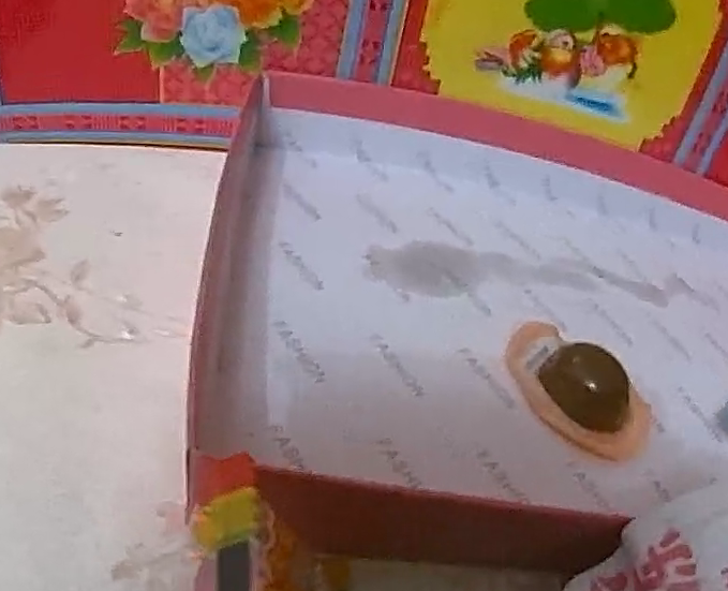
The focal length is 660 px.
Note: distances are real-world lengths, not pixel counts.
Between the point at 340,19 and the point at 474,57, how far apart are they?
51 millimetres

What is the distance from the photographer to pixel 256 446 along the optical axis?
5.86 inches

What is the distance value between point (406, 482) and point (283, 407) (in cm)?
3.5

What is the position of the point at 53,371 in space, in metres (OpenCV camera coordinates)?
(-0.079, 0.017, 0.153)

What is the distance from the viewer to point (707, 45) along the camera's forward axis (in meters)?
0.229

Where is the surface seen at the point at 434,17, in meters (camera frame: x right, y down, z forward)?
(0.028, -0.102, 0.225)

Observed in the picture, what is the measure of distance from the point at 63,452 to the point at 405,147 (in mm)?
174

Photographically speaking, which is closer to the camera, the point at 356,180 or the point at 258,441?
the point at 258,441

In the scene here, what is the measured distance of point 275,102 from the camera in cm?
23.8

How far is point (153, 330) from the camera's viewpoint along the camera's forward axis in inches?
6.73

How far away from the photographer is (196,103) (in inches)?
9.42

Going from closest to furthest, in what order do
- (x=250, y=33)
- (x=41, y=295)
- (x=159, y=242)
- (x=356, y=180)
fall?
(x=41, y=295) < (x=159, y=242) < (x=250, y=33) < (x=356, y=180)

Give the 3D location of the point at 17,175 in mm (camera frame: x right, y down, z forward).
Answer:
(-122, -49, 213)

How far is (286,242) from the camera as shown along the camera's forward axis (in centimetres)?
20.6

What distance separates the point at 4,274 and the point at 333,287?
9.9 cm

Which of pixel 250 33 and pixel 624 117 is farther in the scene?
pixel 624 117

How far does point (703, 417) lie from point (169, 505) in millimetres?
170

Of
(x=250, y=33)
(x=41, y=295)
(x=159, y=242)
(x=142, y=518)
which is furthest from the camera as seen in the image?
(x=250, y=33)

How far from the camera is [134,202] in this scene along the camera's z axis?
8.37 inches

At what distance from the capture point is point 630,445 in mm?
175

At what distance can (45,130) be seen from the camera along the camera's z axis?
23.6cm

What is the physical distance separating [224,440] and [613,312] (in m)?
0.148

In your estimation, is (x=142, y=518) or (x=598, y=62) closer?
(x=142, y=518)
